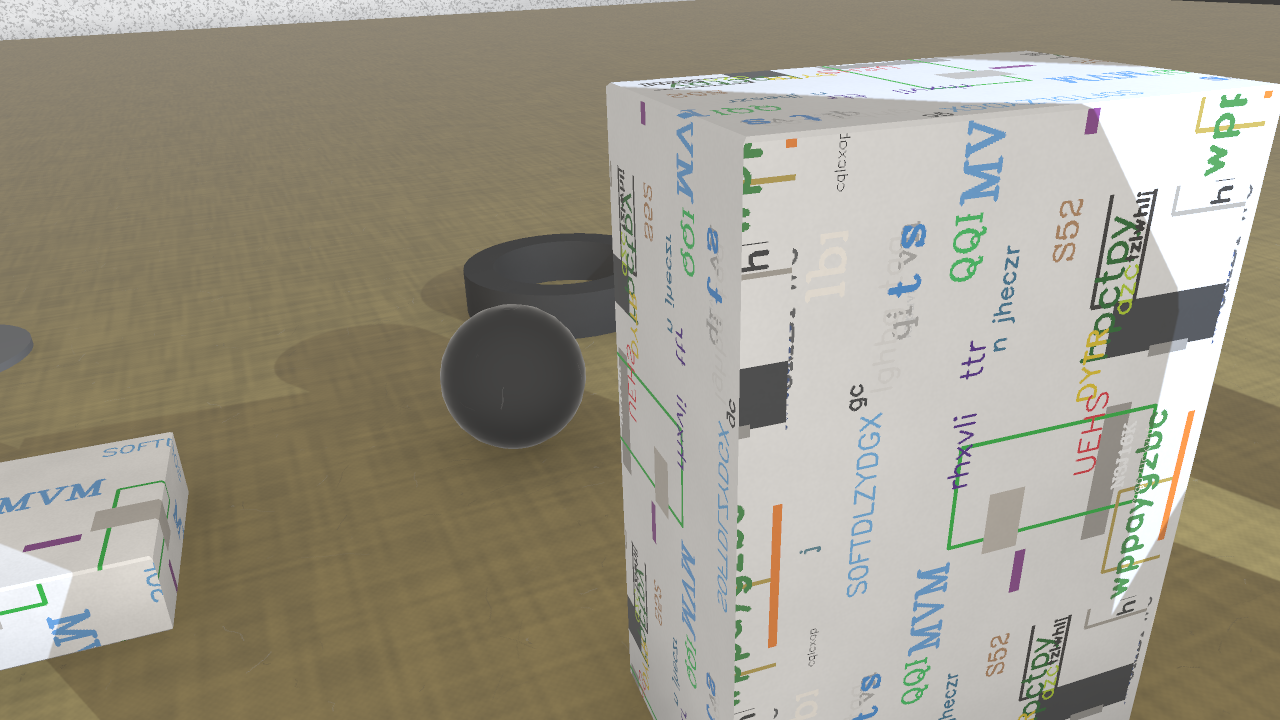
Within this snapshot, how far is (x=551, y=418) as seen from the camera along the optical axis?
0.350 m

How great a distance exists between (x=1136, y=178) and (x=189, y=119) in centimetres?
120.1

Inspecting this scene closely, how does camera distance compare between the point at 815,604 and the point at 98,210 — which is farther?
the point at 98,210

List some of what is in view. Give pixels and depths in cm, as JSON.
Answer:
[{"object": "ball", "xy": [512, 376], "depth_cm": 33.8}]

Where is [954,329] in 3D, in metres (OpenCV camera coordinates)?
(0.054, -0.005, 0.160)

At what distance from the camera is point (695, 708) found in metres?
0.202

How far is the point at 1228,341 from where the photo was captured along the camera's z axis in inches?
17.59

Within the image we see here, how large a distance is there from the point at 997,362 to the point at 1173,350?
42 mm

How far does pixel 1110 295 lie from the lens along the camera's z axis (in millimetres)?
169

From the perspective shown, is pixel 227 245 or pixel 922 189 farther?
pixel 227 245

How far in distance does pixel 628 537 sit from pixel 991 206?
0.402 ft

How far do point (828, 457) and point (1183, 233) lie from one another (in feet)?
0.255

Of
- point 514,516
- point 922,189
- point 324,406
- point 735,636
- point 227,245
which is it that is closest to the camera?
point 922,189

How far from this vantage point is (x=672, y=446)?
0.188 m

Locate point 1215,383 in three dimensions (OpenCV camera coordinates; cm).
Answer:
(25.2, 1.0, 40.6)

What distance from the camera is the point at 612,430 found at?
0.383 m

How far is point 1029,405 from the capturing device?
0.567 feet

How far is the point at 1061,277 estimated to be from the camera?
164 mm
